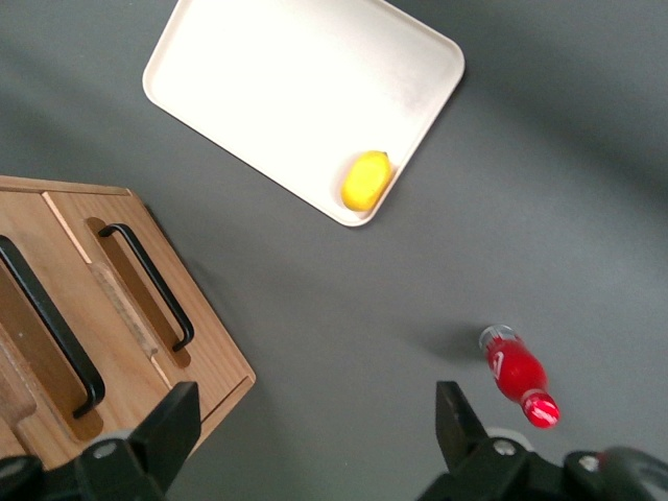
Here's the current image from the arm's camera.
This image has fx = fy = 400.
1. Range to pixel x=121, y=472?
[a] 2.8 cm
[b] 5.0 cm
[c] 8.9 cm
c
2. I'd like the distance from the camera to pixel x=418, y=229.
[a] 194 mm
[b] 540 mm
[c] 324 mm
b
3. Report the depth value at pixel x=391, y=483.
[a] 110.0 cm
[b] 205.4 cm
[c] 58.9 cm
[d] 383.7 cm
c
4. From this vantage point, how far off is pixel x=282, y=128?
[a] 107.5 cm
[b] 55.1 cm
b
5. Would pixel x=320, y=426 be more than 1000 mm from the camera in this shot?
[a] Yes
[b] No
b
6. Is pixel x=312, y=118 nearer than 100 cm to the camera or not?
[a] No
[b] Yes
b
